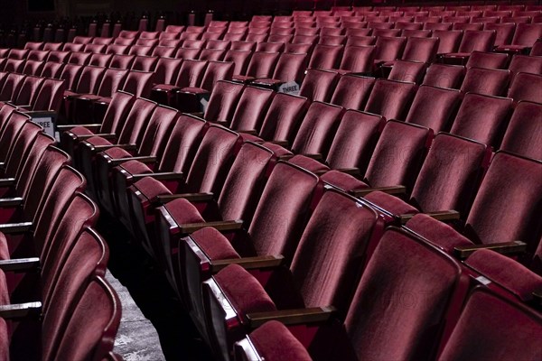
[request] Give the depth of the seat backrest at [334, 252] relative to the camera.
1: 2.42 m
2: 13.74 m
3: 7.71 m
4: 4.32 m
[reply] 4
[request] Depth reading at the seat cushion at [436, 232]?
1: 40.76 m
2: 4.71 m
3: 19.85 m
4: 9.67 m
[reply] 2
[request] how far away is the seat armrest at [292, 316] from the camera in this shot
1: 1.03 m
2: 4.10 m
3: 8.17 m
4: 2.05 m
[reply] 2
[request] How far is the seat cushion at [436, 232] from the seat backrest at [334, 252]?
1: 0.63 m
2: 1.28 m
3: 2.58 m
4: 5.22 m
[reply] 1
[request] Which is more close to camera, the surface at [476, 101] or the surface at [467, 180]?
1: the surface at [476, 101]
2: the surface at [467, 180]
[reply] 2
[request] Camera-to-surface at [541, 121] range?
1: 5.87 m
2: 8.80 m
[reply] 1
